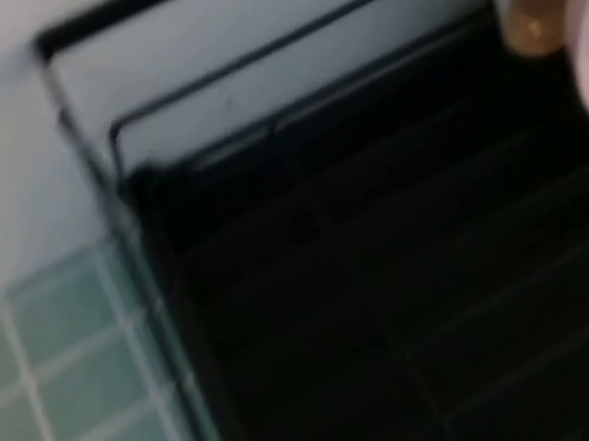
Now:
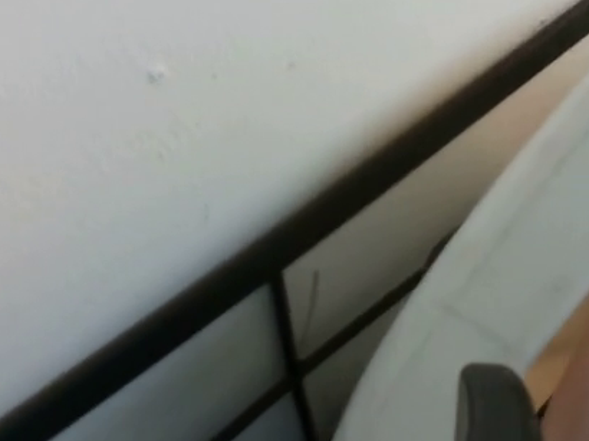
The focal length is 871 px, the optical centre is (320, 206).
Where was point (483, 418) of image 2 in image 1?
on the gripper
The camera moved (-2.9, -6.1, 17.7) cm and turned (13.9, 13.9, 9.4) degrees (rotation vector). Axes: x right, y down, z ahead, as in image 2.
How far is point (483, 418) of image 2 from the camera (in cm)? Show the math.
In image 1: it moves with the camera, so can't triangulate
Depth ≈ 9.6 cm
